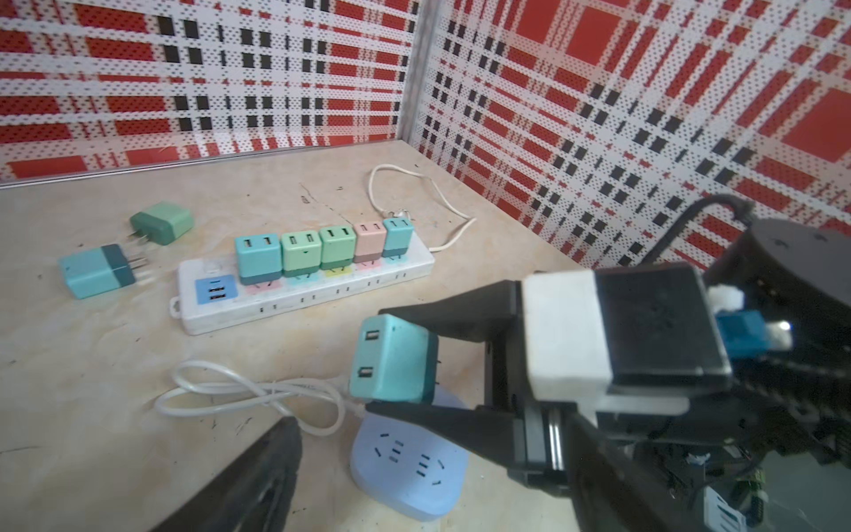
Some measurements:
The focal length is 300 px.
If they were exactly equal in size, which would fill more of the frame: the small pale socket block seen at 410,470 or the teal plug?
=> the teal plug
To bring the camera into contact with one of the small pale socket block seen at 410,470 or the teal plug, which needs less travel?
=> the teal plug
